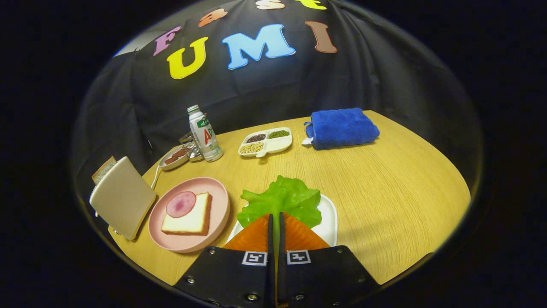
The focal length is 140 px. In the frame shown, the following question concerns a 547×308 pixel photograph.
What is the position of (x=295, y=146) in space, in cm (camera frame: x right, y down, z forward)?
(5.1, -4.4, 39.8)

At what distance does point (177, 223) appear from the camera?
18.3 cm

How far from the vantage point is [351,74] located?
1.827ft

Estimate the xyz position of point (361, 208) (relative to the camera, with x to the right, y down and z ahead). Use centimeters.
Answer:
(13.0, 8.6, 17.7)

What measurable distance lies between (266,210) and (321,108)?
696 millimetres

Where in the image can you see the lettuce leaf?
[284,199]

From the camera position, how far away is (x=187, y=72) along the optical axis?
0.551m

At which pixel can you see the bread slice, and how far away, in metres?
[192, 220], 0.188 metres

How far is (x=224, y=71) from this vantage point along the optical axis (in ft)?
1.875

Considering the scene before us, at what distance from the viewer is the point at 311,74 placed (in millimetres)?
580

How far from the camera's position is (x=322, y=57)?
52.0 cm

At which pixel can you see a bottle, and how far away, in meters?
(204, 134), 0.381 meters

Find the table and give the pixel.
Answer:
(406,188)

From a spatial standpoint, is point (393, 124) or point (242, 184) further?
point (393, 124)

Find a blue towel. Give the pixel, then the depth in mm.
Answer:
[342,127], 318 mm

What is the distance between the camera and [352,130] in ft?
1.013

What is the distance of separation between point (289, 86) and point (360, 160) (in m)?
0.564

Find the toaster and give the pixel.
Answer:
(122, 196)

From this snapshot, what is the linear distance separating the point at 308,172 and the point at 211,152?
313 millimetres

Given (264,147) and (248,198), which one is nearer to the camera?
(248,198)

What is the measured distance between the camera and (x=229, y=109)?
0.687m

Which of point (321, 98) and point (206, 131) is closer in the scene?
point (206, 131)

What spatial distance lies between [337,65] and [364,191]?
750 mm
